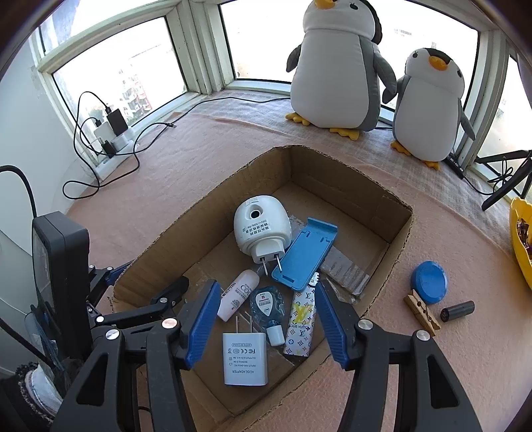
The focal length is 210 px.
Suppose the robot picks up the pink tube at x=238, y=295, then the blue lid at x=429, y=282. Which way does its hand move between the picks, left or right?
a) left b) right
b
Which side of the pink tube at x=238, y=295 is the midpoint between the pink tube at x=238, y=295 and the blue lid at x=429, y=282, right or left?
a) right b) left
a
